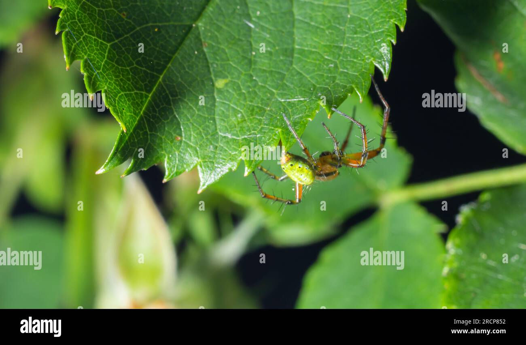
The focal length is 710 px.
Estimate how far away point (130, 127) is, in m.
0.051
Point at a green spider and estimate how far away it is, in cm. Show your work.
Location: (324, 158)
Endpoints: (261, 194), (389, 117)
Apparent size = √((389 - 261)² + (194 - 117)²) = 149 px
Actual size ≈ 1.3 cm
Depth = focal length · actual size / apparent size = 710 · 1.3 / 149 = 6.2 cm
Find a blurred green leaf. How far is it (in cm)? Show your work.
Location: (331, 191)
Endpoints: (264, 213), (395, 140)
Apparent size = √((395 - 264)² + (213 - 140)²) = 150 px
Actual size ≈ 1.5 cm
Depth = focal length · actual size / apparent size = 710 · 1.5 / 150 = 7.1 cm
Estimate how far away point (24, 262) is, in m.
0.091
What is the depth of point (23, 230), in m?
0.089
